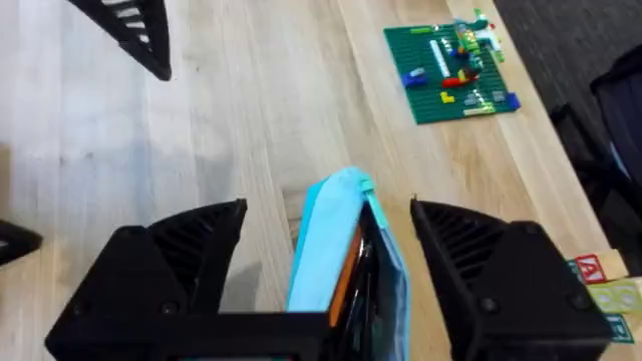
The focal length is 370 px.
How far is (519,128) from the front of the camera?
520 mm

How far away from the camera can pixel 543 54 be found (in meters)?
1.731

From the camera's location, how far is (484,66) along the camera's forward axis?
53.9 centimetres

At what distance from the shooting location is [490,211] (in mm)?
464

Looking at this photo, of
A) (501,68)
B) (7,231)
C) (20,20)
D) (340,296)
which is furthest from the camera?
(501,68)

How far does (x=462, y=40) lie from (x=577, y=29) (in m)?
1.792

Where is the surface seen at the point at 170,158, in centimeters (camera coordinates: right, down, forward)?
(-17.6, -1.8, 41.7)

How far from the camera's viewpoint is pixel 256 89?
0.470 meters

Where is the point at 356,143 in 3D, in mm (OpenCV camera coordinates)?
(40, -40, 465)

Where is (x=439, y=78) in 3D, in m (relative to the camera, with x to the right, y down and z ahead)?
(0.163, -0.137, 0.522)

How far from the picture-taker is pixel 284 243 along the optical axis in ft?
1.329

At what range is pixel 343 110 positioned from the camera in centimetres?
48.1

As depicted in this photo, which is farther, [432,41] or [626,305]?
[432,41]

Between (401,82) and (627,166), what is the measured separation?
957mm

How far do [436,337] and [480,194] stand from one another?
0.186m

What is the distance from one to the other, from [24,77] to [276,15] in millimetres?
315

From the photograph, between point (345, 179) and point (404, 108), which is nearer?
point (345, 179)

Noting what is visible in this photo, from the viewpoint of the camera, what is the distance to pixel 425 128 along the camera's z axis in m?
0.492

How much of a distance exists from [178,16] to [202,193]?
0.829 ft

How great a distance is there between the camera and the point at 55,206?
1.245ft

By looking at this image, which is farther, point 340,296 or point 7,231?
point 340,296

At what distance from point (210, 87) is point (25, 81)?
0.204m

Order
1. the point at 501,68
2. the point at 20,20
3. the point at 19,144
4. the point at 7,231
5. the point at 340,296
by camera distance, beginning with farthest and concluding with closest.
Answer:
the point at 501,68
the point at 20,20
the point at 19,144
the point at 340,296
the point at 7,231
